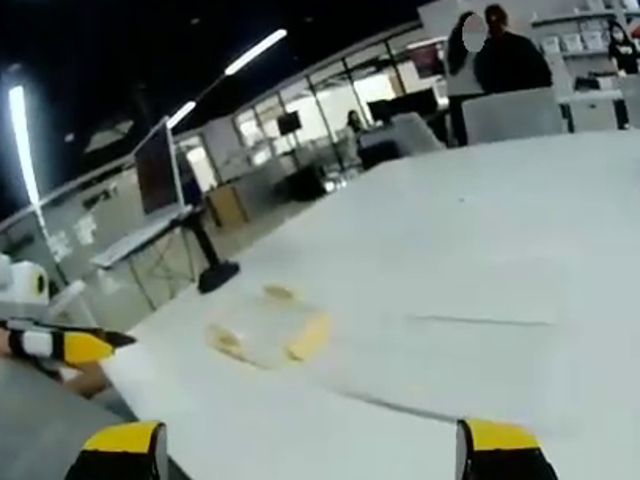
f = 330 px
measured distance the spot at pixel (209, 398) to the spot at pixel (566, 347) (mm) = 343
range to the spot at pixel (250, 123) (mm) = 5539
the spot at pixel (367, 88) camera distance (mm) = 5190
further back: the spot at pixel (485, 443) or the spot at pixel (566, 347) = spot at pixel (566, 347)
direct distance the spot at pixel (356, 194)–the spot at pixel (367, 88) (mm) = 4934
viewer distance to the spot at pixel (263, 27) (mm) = 4168
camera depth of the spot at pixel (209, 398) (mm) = 308
